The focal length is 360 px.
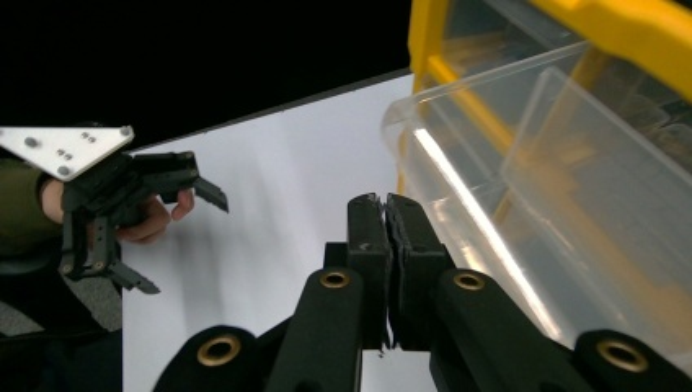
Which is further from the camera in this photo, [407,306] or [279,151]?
[279,151]

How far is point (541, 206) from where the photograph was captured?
0.208 m

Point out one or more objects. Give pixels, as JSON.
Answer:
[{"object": "clear drawer", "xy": [524, 187]}]

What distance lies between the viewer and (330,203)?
0.468m

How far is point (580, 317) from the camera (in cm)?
21.6

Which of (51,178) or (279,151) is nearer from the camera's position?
(51,178)

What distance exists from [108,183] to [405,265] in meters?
0.322

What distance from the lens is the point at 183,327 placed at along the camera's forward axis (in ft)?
1.256

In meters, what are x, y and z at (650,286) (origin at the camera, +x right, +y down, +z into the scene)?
(0.138, 0.041, 0.160)

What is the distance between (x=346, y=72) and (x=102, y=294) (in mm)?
1058

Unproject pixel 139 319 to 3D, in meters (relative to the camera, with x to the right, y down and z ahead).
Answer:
(-0.228, 0.136, 0.389)

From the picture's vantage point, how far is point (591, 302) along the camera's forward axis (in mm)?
199

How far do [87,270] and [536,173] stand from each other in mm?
337

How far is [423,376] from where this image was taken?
34.3 centimetres

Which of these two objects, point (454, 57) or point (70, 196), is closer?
point (454, 57)

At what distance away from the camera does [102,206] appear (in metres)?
0.305

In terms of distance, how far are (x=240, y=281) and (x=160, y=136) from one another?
882 millimetres

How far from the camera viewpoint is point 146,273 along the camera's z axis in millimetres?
421
